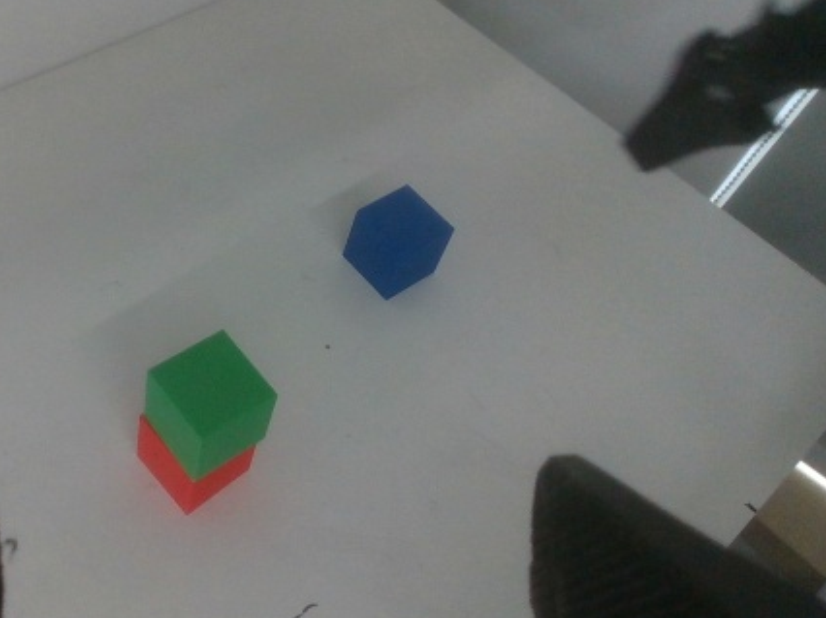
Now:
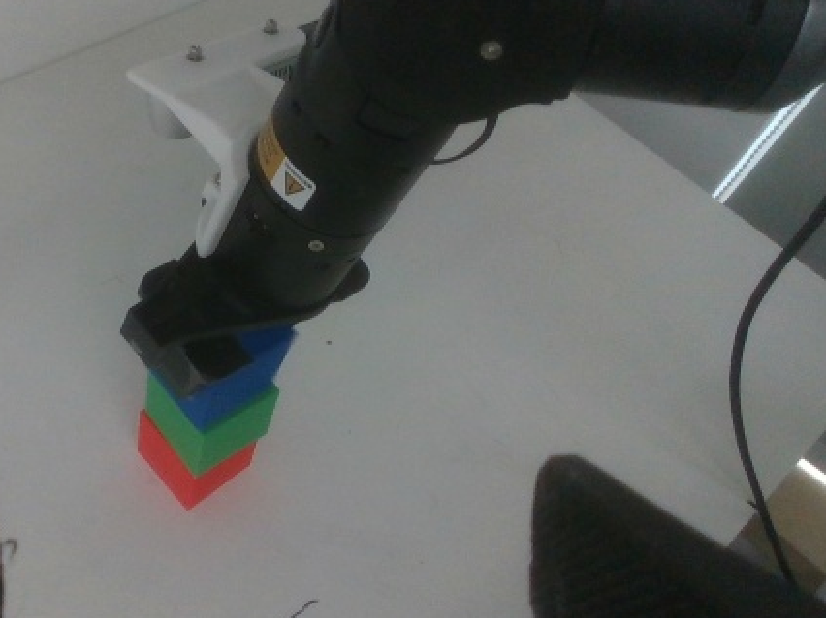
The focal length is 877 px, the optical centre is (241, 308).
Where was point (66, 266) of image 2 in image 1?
[66, 270]
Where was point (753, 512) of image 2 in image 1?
[752, 515]
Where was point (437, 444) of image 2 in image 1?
[436, 447]
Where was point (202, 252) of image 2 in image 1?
moved
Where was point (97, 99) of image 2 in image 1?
[97, 104]
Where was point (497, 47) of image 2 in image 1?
moved
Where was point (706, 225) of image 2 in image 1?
[705, 228]
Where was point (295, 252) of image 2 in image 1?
moved
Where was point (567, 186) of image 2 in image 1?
[565, 190]
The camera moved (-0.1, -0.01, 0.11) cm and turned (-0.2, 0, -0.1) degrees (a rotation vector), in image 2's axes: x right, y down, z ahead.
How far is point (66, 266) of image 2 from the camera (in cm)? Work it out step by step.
Same point in image 1: (66, 270)
Lens distortion: small
Corrected for the turn = (66, 270) rotated by (0.2, 0, 0.1) degrees = (66, 267)
Shift in y = 267 - 266 = 1 px, too small to triangulate
Estimated depth ≈ 63.7 cm
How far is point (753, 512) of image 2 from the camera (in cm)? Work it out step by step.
Same point in image 1: (752, 515)
Lens distortion: small
Corrected for the turn = (752, 515) rotated by (0.2, 0, 0.1) degrees = (751, 513)
Shift in x = 751 - 753 = -2 px, too small to triangulate
Estimated depth ≈ 56.0 cm
